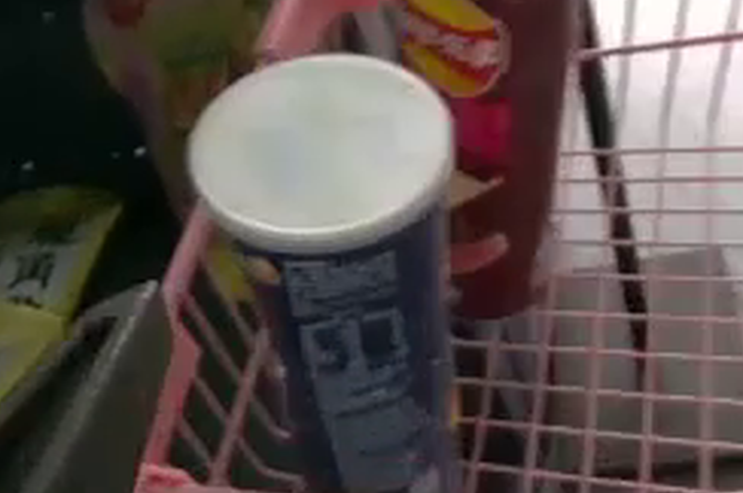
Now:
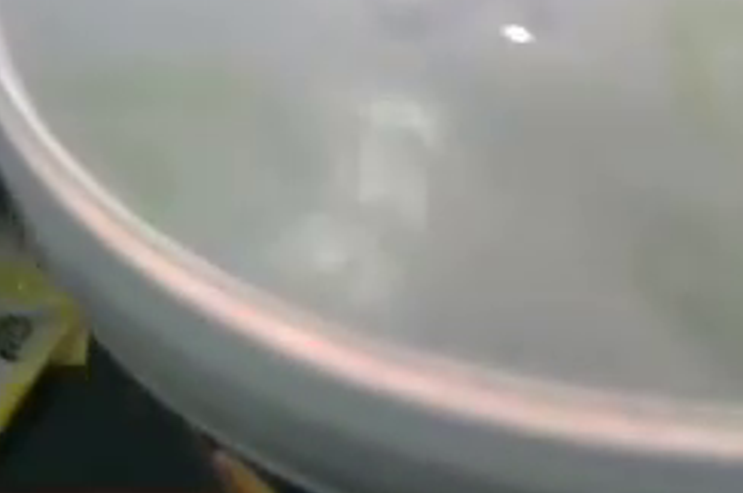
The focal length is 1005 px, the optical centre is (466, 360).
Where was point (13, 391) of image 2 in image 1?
out of view
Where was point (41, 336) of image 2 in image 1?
[3, 370]
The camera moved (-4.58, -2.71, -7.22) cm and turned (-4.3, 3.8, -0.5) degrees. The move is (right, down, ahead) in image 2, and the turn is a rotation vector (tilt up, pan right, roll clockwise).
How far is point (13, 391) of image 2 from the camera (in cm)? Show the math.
In image 1: out of view, so can't triangulate
Depth ≈ 67.3 cm
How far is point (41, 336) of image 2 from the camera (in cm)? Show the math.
In image 1: (3, 370)
Lens distortion: small
With the camera's turn undone = (3, 370) rotated by (4.3, -3.8, 0.5) degrees = (-81, 289)
Shift in x = -81 - 41 = -122 px
Pixels from centre = -81 - 466 = -547 px
Depth = (focal length · move right - pixels from centre · move ahead) / shift = (1005 · (-4.58) - (-547) · (-7.22)) / (-122) = (-4602.9 - 3949.34) / (-122) = -8552.24 / (-122) = 70.1 cm
